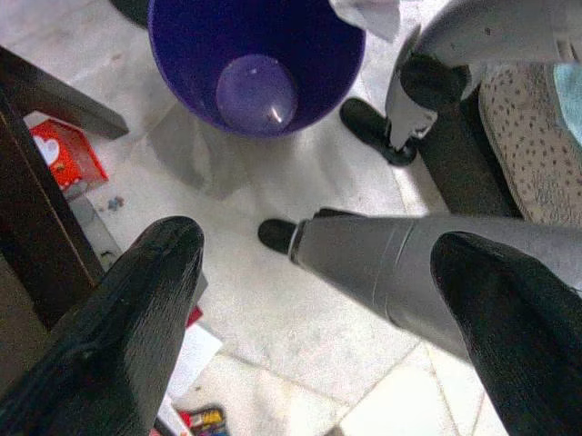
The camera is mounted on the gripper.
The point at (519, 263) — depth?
77 mm

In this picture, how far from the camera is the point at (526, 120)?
507 mm

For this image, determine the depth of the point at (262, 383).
760 mm

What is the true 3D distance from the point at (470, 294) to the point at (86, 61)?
820 mm

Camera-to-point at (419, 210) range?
790 mm

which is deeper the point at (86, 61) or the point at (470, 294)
the point at (86, 61)

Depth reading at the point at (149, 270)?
71 mm

